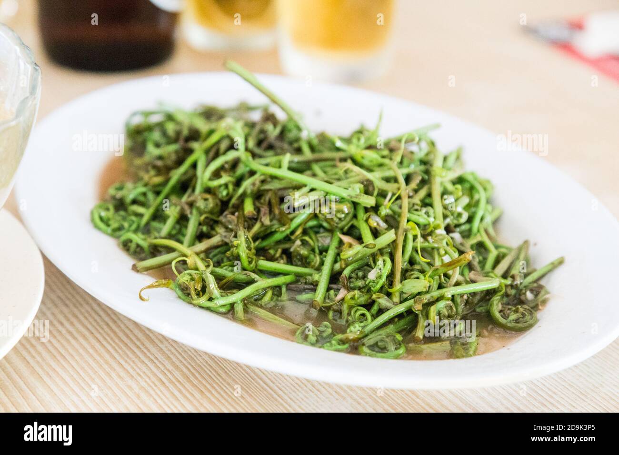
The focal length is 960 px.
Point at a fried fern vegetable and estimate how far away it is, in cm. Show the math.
Pixel: (317, 229)
Edge pixels: (113, 184), (548, 296)
Size in the image = sqrt((548 - 113)^2 + (296 - 184)^2) = 449 px
Real size ≈ 19.5 cm
Distance = focal length * real size / size in the image = 960 * 19.5 / 449 = 41.7 cm
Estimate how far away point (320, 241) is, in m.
0.416
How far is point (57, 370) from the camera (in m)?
0.373
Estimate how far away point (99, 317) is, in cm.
39.9
